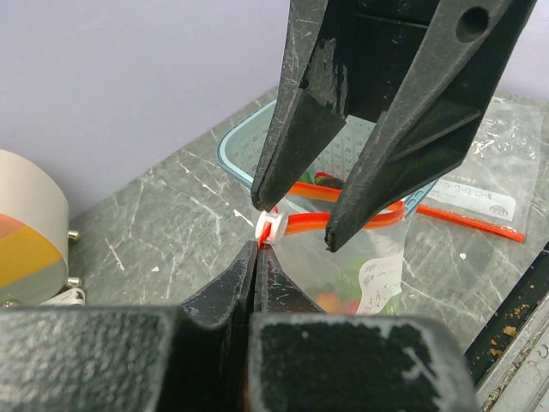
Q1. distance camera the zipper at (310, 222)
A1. approx. 15.3 cm

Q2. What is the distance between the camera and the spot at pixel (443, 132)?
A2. approx. 12.5 cm

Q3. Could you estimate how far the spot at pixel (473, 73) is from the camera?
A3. approx. 12.2 cm

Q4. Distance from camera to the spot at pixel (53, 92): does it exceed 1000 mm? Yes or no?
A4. no

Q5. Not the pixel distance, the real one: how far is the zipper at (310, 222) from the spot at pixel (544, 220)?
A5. approx. 52.6 cm

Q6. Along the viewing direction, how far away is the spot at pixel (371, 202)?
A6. approx. 11.7 cm

